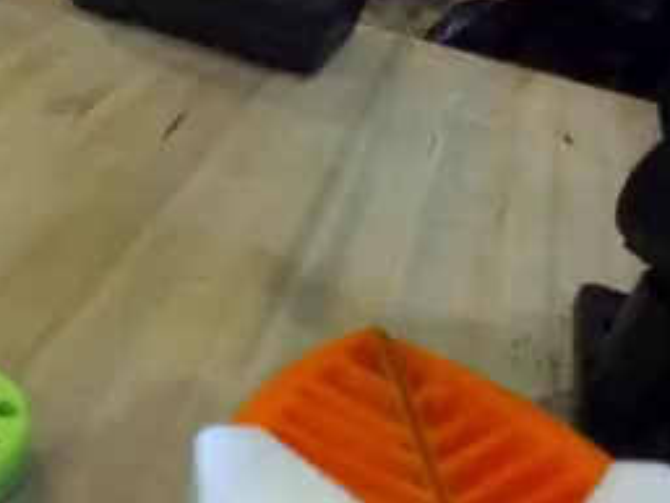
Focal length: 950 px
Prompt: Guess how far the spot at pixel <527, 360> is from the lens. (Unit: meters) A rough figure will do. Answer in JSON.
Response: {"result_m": 0.53}

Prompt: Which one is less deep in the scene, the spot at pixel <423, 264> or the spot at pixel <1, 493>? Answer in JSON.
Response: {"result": "spot at pixel <1, 493>"}

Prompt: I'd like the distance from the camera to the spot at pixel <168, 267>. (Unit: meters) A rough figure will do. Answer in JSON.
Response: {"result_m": 0.52}

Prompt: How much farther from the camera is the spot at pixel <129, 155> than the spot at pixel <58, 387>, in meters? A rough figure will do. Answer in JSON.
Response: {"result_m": 0.21}

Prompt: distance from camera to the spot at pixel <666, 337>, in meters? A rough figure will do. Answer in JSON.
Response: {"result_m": 0.46}

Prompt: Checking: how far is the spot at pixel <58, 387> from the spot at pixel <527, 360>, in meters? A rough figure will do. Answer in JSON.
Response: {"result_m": 0.25}

